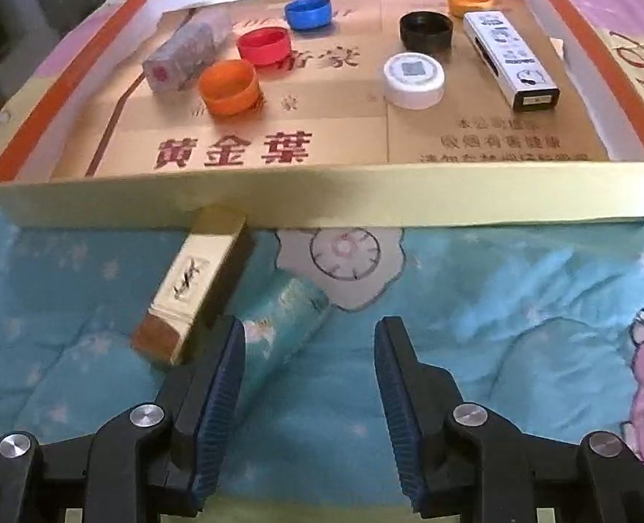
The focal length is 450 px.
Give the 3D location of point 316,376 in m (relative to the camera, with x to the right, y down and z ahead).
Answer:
(-0.002, 0.036, 0.140)

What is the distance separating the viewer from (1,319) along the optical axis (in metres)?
0.165

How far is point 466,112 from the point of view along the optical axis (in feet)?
0.640

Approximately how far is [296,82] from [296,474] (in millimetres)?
182

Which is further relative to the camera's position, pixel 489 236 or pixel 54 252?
pixel 54 252

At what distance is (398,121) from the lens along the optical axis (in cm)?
19.7

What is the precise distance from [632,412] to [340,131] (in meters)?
0.164

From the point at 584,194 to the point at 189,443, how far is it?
0.146m

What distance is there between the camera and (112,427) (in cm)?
7.4

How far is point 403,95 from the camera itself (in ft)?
0.638

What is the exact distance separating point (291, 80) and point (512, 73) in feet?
0.367

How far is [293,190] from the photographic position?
15.5 cm

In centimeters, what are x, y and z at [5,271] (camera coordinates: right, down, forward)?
(-15.1, 0.9, 17.9)

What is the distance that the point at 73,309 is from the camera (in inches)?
6.51

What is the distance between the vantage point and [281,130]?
20.3 cm

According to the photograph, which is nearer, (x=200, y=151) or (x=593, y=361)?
(x=593, y=361)

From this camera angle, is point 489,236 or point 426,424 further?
point 489,236

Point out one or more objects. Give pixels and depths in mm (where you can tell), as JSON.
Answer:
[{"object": "clear block", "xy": [186, 51]}, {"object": "white box", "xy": [513, 61], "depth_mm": 194}, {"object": "patterned quilt", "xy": [542, 333], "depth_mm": 135}, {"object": "teal tube", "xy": [289, 326], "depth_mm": 142}, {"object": "gold box", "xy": [193, 293], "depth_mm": 145}, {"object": "shallow cardboard tray", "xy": [322, 193], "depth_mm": 155}]
